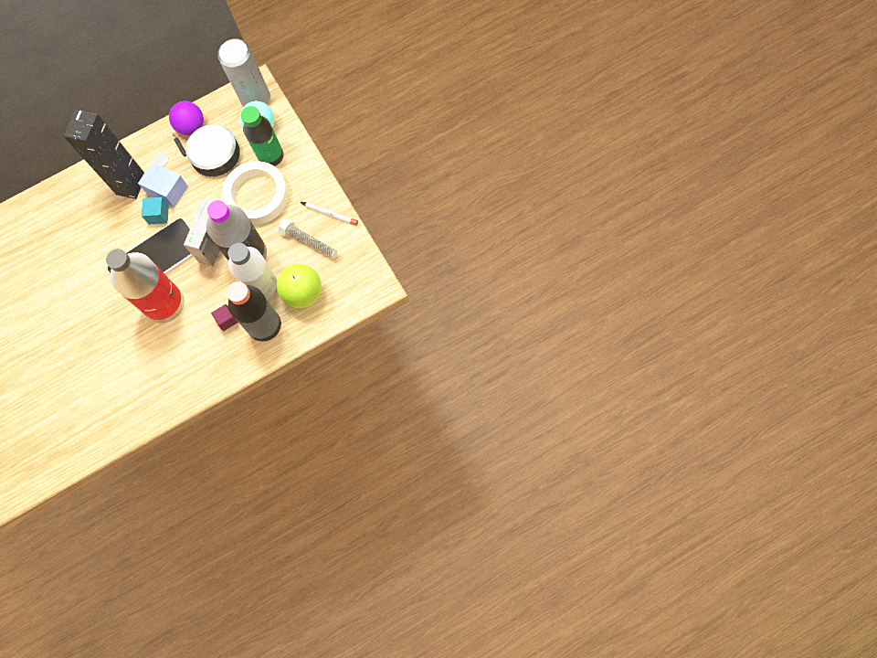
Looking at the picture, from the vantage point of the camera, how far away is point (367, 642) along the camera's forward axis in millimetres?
1876

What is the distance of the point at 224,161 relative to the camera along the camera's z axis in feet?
4.748

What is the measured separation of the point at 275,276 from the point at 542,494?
862 millimetres

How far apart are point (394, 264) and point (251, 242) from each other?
32.49 inches

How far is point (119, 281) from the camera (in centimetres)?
126.4

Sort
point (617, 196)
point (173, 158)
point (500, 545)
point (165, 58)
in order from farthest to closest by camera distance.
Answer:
point (617, 196)
point (500, 545)
point (165, 58)
point (173, 158)

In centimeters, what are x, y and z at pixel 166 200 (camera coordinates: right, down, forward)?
(-44.9, -21.2, 144.8)

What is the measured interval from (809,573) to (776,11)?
1.431m

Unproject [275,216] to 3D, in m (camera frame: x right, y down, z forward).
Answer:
(-0.268, -0.185, 1.439)

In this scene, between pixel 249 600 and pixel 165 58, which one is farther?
pixel 249 600

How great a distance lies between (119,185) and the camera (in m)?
1.432

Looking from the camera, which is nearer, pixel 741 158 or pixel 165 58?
pixel 165 58

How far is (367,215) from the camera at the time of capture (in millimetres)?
2205

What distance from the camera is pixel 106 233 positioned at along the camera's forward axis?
1458 millimetres

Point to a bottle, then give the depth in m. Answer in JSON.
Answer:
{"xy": [261, 136], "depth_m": 1.390}

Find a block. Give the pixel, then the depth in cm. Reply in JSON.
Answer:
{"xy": [224, 317], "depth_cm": 136.3}

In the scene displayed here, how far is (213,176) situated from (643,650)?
1.279 m

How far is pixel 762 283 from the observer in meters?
2.068

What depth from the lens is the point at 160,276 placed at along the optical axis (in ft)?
4.298
